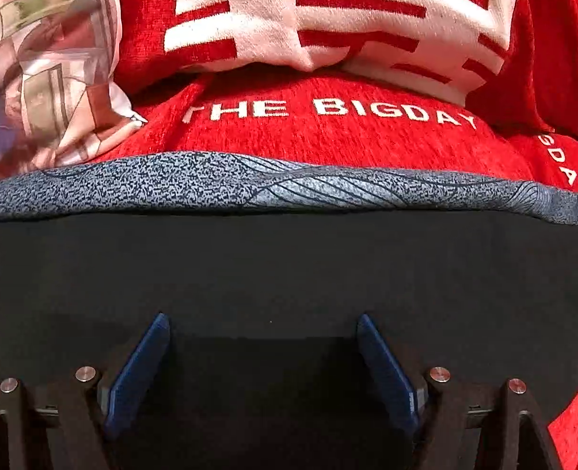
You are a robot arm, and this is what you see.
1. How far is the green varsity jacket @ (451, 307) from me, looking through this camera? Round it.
No green varsity jacket in view, so I can't say.
